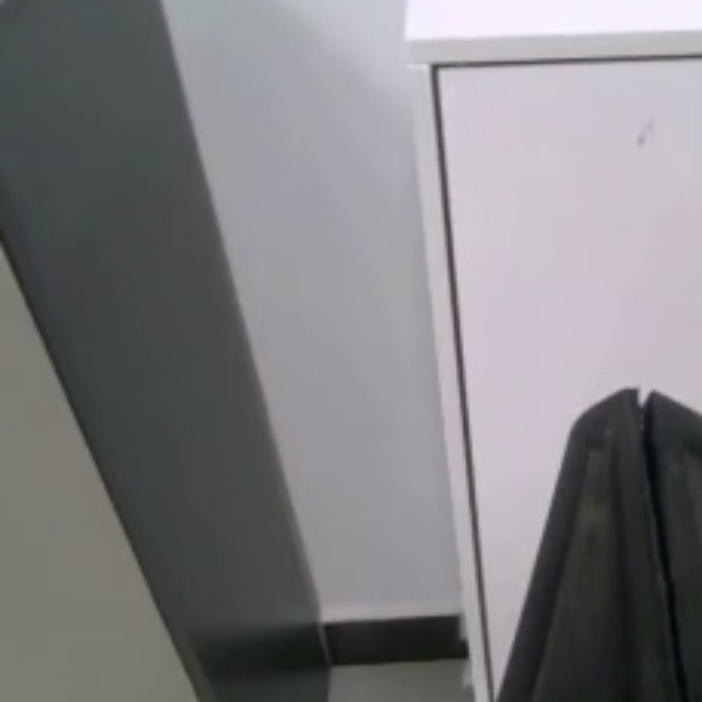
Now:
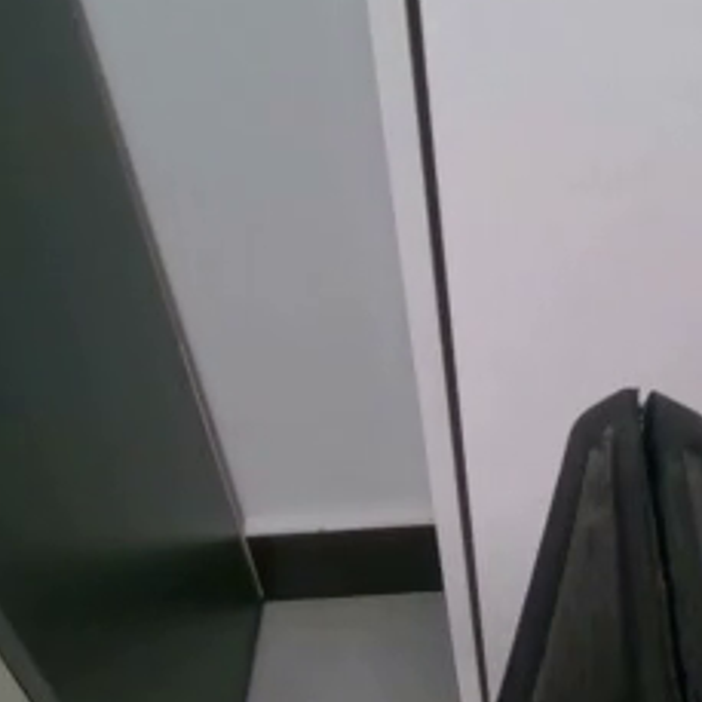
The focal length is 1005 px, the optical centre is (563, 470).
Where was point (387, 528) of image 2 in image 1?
[425, 617]
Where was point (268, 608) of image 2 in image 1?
[333, 671]
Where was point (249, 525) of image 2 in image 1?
[324, 614]
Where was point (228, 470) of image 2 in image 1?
[310, 574]
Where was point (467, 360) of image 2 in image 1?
[490, 587]
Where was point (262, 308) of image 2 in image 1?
[343, 478]
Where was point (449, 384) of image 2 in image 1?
[480, 598]
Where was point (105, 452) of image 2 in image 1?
[253, 593]
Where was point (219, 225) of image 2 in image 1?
[318, 430]
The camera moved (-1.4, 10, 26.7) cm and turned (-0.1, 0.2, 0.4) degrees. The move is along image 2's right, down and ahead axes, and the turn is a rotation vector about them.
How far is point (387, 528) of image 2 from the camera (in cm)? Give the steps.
In image 1: (425, 617)
Lens distortion: small
With the camera's turn undone = (425, 617) rotated by (0.1, -0.2, -0.4) degrees = (422, 616)
Parallax in y = 616 − 528 = 88 px
Pixels from centre = 616 − 470 = 146 px
Depth = (focal length × move down − pixels from centre × move ahead) / parallax = (1005 × 10 − 146 × 26.7) / 88 = (10050 − 3898.2) / 88 = 6151.8 / 88 = 69.9 cm
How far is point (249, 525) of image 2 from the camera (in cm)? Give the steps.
In image 1: (324, 614)
Lens distortion: small
With the camera's turn undone = (324, 614) rotated by (0.1, -0.2, -0.4) degrees = (321, 614)
Parallax in y = 614 − 525 = 89 px
Pixels from centre = 614 − 470 = 144 px
Depth = (focal length × move down − pixels from centre × move ahead) / parallax = (1005 × 10 − 144 × 26.7) / 89 = (10050 − 3844.8) / 89 = 6205.2 / 89 = 69.7 cm
